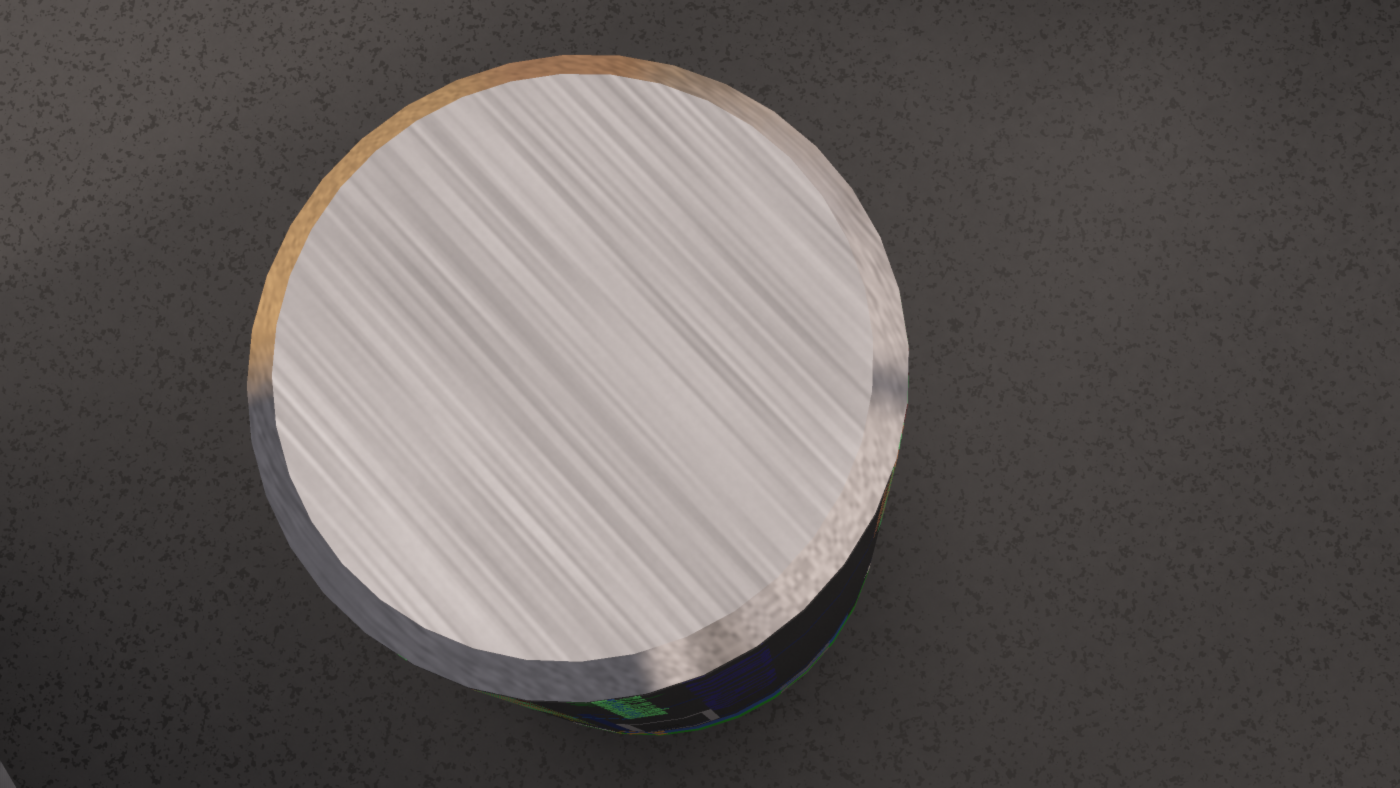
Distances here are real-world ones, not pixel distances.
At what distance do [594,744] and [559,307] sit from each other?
11.9cm

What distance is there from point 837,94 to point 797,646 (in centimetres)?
12.3

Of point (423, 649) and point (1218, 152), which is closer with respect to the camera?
point (423, 649)

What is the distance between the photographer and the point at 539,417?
0.198 metres

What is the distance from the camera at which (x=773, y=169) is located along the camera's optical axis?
0.202m

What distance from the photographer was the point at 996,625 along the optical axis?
0.980 feet

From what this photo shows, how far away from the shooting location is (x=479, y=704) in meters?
0.301

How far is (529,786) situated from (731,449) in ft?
0.398

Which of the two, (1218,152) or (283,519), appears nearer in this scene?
(283,519)

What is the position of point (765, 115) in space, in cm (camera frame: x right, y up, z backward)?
(0.7, 3.2, -20.7)

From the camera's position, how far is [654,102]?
205 mm

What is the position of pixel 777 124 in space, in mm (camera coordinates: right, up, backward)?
(9, 30, -206)

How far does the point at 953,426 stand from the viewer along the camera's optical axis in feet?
1.005

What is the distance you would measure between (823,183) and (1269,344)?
0.435 ft

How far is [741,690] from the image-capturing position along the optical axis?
24.1 cm

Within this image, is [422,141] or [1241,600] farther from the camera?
[1241,600]

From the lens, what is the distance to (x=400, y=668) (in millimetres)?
303
